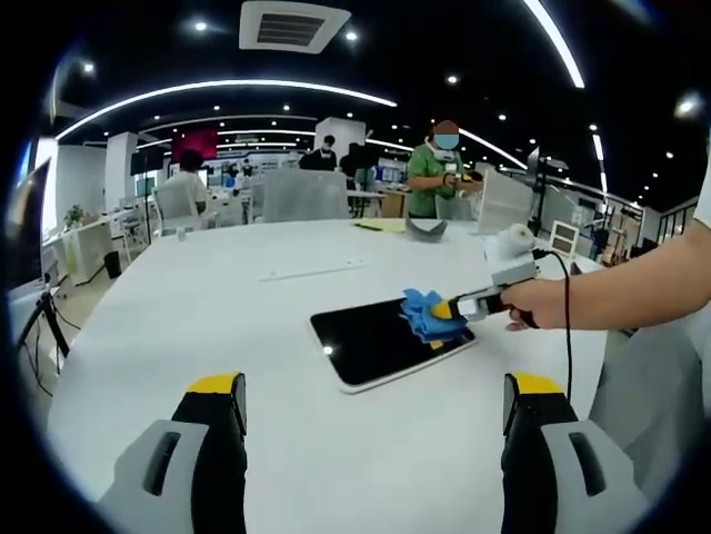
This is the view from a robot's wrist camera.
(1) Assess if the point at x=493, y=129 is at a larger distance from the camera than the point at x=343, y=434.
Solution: Yes
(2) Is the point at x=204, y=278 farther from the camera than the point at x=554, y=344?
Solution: Yes
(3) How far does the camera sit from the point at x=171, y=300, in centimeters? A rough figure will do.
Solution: 35
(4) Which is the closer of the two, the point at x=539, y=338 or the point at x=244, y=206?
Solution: point at x=539, y=338
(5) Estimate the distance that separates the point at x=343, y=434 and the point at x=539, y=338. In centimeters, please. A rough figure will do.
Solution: 38
